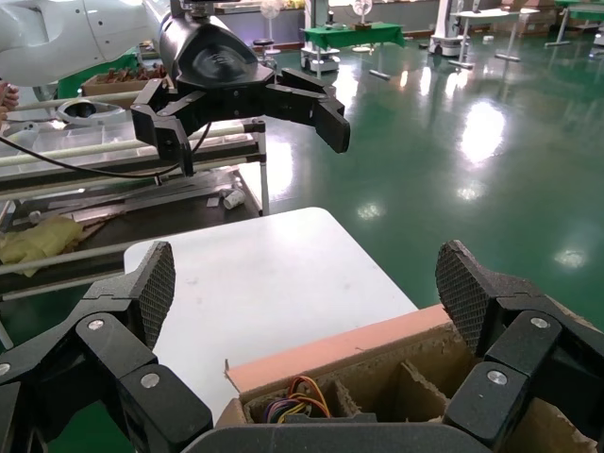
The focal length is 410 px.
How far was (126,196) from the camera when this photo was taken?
1.93 m

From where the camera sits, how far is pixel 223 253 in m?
1.05

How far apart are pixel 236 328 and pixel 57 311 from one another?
1.46 m

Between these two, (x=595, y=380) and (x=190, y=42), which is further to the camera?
(x=190, y=42)

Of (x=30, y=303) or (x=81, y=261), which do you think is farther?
(x=30, y=303)

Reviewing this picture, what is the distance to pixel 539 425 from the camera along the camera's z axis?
0.42 m

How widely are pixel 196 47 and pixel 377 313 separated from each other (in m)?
0.69

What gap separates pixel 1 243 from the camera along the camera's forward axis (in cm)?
147.8

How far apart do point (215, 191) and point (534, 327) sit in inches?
75.78

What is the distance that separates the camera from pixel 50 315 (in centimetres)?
184.8

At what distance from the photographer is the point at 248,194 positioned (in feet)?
6.33

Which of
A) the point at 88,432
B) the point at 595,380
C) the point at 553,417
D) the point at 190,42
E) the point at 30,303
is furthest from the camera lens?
the point at 30,303

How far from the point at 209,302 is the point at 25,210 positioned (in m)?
1.41

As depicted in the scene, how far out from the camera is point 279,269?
1001 millimetres

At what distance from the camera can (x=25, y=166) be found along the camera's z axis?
127.2 centimetres

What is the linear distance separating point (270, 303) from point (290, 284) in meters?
0.08

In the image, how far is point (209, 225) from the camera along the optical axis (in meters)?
1.74

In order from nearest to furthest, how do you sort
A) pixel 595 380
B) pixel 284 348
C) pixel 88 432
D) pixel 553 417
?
pixel 595 380, pixel 553 417, pixel 284 348, pixel 88 432

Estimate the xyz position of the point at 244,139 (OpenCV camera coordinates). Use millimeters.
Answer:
(-212, -321, 1510)

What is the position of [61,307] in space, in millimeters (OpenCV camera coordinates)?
(-1153, 387, 1895)

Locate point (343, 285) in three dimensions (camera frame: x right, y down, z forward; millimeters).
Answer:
(93, 136, 953)

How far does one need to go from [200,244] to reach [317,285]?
0.34 m

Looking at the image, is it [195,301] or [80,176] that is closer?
[195,301]
